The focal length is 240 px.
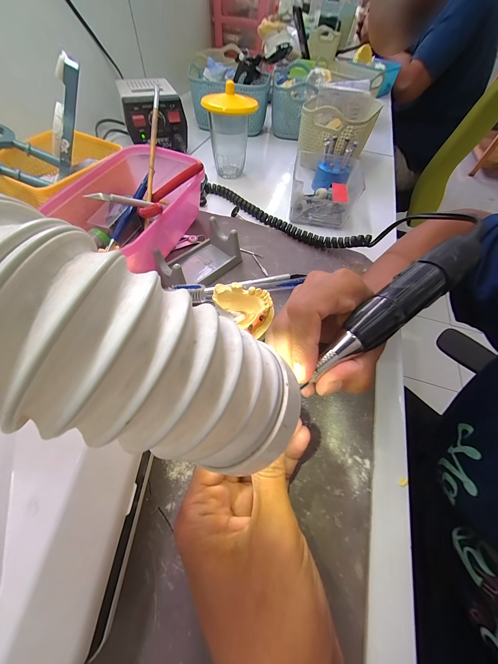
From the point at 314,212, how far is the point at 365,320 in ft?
0.94

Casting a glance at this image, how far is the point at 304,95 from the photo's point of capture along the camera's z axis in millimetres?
489

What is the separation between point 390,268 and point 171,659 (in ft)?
1.15

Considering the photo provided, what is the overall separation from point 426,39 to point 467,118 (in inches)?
11.20

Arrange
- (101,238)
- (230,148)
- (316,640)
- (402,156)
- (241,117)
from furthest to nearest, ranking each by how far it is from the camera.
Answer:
(402,156) > (230,148) > (241,117) > (101,238) > (316,640)

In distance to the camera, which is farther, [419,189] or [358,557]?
[419,189]

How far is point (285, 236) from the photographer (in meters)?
0.34

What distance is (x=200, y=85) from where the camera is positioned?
47.4 cm

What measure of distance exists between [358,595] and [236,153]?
542mm

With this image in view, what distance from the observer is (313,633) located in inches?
3.45

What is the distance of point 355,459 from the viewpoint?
18.7cm

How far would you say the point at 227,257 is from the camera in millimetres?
301

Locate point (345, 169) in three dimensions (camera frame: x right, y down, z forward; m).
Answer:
(0.154, -0.259, 0.375)

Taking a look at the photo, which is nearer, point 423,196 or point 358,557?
point 358,557

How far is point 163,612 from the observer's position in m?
0.14

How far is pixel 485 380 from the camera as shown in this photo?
0.27 meters

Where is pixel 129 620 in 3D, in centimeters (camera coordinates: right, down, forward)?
(-6.9, 16.6, 13.5)

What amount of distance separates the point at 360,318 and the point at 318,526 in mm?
146

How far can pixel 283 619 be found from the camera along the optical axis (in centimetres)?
8.7

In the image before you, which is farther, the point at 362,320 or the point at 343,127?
the point at 343,127

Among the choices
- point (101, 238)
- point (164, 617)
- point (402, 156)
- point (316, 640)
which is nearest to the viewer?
point (316, 640)

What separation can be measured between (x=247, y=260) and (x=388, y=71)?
0.91m

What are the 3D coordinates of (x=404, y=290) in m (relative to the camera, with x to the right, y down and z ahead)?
(0.098, -0.026, 0.148)
